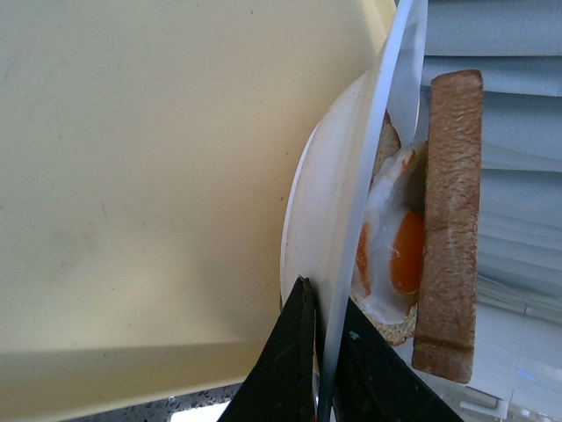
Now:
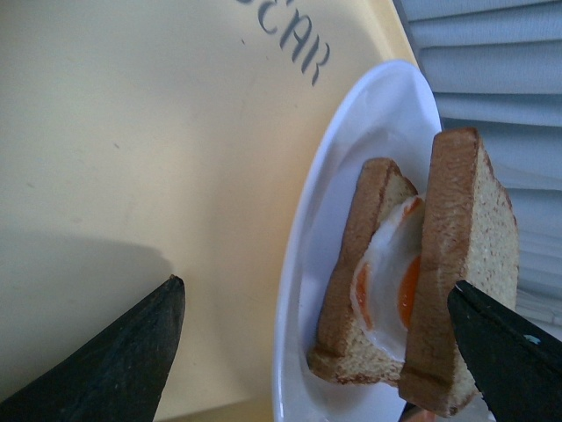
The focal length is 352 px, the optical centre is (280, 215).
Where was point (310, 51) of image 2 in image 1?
out of view
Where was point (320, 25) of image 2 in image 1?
out of view
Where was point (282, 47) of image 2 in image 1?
out of view
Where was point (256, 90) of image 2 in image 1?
out of view
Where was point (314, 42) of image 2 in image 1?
out of view
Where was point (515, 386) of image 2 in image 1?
on the gripper
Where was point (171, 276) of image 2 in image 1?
on the gripper
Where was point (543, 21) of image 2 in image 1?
out of view
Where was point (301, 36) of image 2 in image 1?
out of view
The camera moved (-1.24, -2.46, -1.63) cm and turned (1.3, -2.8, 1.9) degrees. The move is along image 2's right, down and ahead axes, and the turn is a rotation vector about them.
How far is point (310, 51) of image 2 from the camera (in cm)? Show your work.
In image 1: out of view, so can't triangulate
Estimated depth ≈ 14.1 cm
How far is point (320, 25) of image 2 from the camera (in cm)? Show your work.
In image 1: out of view, so can't triangulate
Estimated depth ≈ 14.4 cm
